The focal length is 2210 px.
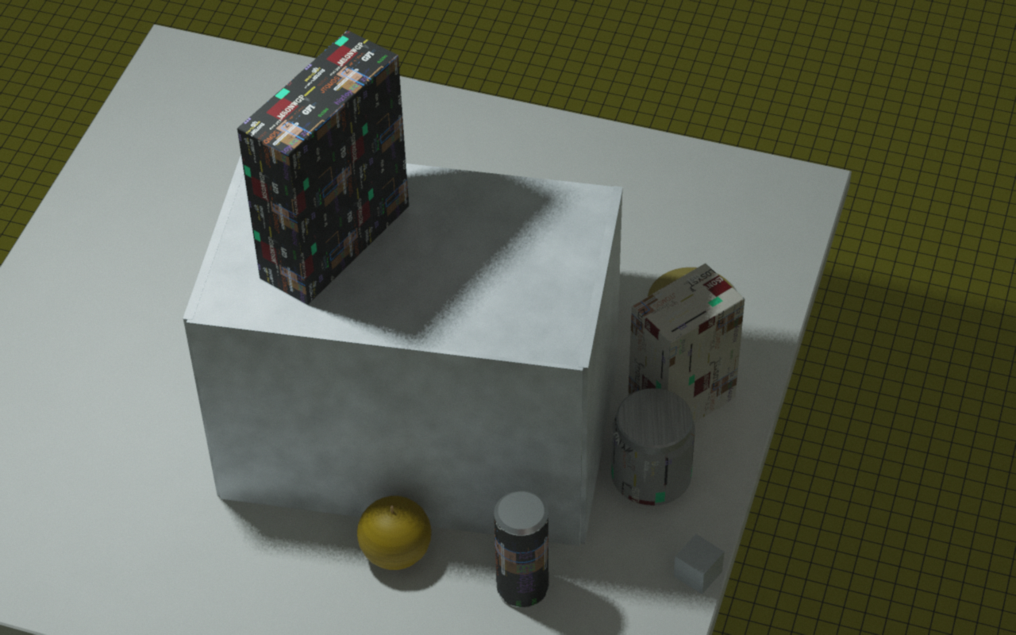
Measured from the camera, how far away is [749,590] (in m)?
2.992

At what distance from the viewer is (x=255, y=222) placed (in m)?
2.086

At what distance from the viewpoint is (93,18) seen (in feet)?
12.390

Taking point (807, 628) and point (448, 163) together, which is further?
point (807, 628)

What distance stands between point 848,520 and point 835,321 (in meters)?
0.363

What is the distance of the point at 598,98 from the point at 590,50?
0.116 m

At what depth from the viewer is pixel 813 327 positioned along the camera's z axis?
10.816ft

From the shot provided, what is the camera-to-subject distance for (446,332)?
6.901 feet

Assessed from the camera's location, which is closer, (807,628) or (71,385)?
(71,385)

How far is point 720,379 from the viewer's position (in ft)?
7.753

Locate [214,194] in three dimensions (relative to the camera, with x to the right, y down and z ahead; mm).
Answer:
(-348, -145, 2625)

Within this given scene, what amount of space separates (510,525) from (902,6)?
190.3cm

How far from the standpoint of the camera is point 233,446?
7.404 ft

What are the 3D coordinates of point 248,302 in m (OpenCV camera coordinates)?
(-0.250, -0.014, 2.132)

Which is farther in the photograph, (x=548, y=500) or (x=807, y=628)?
(x=807, y=628)

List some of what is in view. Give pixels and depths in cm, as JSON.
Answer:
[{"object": "can", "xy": [521, 548], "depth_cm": 215.4}]

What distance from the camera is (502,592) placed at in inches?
87.67

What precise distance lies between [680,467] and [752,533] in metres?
0.807
